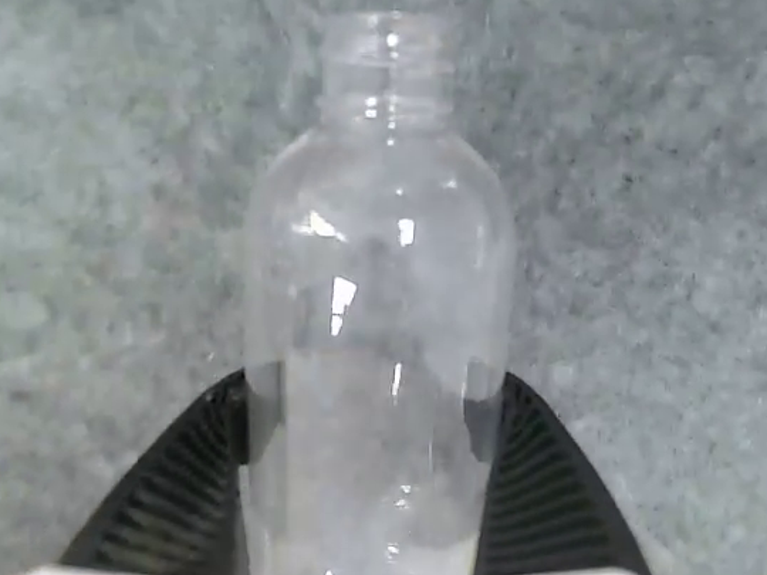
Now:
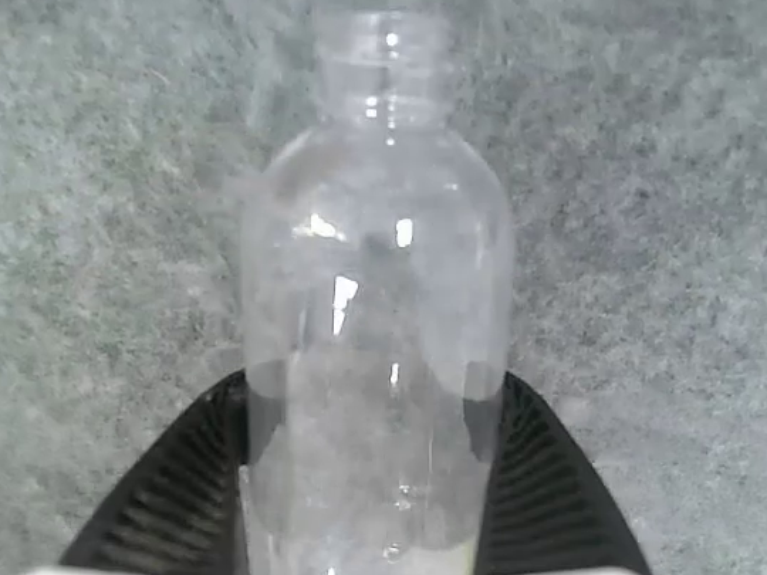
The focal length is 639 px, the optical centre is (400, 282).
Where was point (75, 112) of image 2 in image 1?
[131, 96]
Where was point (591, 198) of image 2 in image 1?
[583, 181]
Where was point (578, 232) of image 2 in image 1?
[570, 212]
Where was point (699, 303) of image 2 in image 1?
[677, 280]
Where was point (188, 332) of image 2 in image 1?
[222, 292]
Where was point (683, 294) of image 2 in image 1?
[663, 271]
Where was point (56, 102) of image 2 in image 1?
[115, 86]
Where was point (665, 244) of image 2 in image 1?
[648, 226]
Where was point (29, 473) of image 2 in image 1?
[78, 418]
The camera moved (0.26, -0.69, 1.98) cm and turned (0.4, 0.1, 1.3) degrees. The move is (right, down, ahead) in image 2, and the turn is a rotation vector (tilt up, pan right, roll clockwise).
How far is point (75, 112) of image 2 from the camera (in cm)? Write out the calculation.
In image 1: (131, 96)
Lens distortion: small
Without the rotation = (131, 96) rotated by (-0.4, -0.1, -1.3) degrees = (126, 107)
Shift in x = 126 - 75 = 51 px
Pixels from centre = 126 - 400 = -274 px
Depth = (focal length * move right - pixels from centre * move ahead) / shift = (639 * 0.26 - (-274) * 1.98) / 51 = (166.14 - (-542.52)) / 51 = 708.66 / 51 = 13.9 cm
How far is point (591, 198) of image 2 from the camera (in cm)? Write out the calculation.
In image 1: (583, 181)
Lens distortion: small
Without the rotation = (583, 181) rotated by (-0.4, -0.1, -1.3) degrees = (579, 182)
Shift in y = 182 - 198 = -16 px
Pixels from centre = 182 - 282 = -100 px
Depth = (focal length * move down - pixels from centre * move ahead) / shift = (639 * (-0.69) - (-100) * 1.98) / (-16) = (-440.91 - (-198)) / (-16) = -242.91 / (-16) = 15.2 cm
